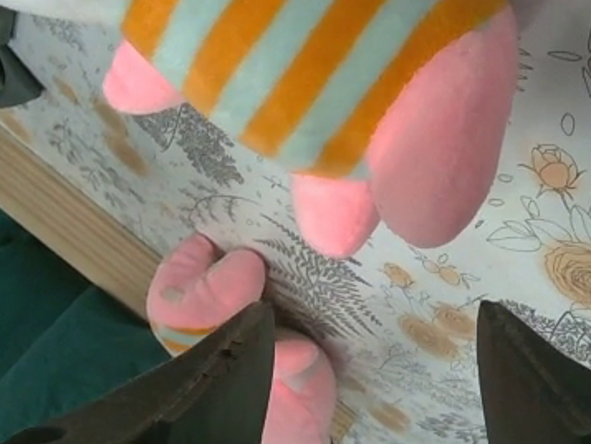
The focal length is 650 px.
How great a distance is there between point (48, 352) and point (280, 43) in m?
0.449

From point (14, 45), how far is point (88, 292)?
23.3cm

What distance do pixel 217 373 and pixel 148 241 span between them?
506 millimetres

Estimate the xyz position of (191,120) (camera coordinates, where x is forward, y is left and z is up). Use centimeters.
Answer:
(35.2, 5.4, 5.3)

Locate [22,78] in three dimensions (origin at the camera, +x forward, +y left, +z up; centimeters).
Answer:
(45.3, 17.7, 9.4)

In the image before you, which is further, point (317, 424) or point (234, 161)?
point (317, 424)

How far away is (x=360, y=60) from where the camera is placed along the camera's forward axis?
13.8cm

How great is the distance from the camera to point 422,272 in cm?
31.4

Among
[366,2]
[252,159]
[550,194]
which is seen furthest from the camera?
[252,159]

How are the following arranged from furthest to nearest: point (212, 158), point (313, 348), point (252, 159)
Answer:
1. point (313, 348)
2. point (212, 158)
3. point (252, 159)

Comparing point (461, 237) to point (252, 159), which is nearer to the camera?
point (461, 237)

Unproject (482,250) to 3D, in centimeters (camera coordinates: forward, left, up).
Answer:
(26.5, -7.8, -1.2)

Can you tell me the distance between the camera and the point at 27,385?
503 millimetres

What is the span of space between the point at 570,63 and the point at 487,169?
54mm

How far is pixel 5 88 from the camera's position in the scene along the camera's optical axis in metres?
0.471

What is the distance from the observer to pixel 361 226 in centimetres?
19.1

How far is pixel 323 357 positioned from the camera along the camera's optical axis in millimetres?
476

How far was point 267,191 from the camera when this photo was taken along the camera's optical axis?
35.7cm

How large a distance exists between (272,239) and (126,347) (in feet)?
0.653

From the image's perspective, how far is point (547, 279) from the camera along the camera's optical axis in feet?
0.821

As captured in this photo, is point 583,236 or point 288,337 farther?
point 288,337

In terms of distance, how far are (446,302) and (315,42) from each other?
21.1cm

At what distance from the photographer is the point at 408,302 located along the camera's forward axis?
349 mm
